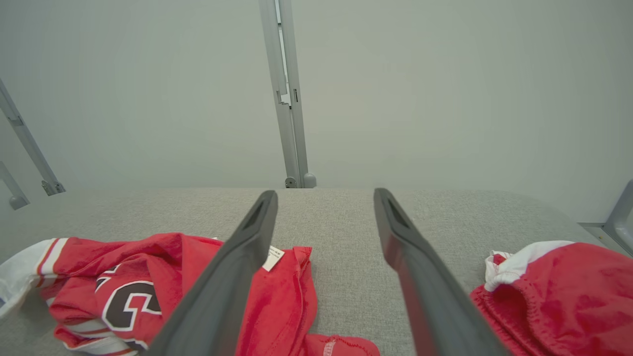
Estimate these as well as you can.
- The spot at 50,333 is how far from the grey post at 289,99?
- 620 millimeters
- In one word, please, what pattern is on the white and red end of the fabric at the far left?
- Stripes
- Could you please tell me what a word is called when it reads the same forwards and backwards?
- It is called a palindrome.
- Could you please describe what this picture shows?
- Two gripper fingers reach over a grey surface with crumpled red and white fabric lying on the left and right, in front of a pale wall with metal posts.
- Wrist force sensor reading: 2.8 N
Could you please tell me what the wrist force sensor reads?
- It reads 2.8 N.
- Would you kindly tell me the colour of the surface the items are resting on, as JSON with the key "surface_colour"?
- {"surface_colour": "grey"}
